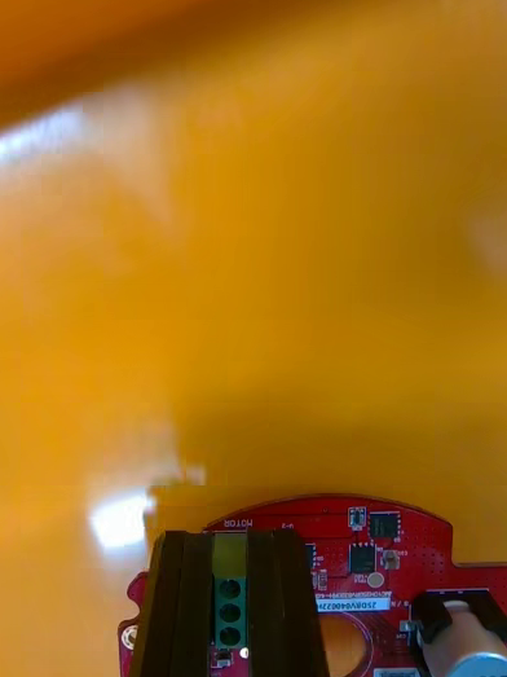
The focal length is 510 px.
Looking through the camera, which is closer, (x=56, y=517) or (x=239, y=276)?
(x=239, y=276)

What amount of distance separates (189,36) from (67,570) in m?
0.127

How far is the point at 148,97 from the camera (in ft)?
0.290

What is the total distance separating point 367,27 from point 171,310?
2.49 inches

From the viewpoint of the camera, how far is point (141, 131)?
0.296ft

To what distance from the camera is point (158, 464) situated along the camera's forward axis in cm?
12.0

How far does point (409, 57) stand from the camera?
8.7cm

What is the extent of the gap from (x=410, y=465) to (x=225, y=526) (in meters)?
0.047

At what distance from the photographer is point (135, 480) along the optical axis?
121mm

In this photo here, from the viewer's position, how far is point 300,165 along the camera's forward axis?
0.304ft

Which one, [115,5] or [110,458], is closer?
[115,5]

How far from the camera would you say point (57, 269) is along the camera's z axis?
0.328ft

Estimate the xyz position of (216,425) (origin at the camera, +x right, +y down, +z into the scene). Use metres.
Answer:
(-0.008, 0.019, 0.116)

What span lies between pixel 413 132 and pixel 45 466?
4.19 inches

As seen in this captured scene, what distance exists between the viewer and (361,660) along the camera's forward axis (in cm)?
12.8

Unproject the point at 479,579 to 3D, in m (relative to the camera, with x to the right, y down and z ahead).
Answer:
(0.057, 0.060, 0.132)

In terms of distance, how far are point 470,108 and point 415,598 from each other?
0.111 m

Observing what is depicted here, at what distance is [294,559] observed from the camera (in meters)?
0.099

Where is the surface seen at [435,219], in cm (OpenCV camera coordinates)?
(3.5, -2.3, 9.8)

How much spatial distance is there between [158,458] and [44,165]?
2.69 inches
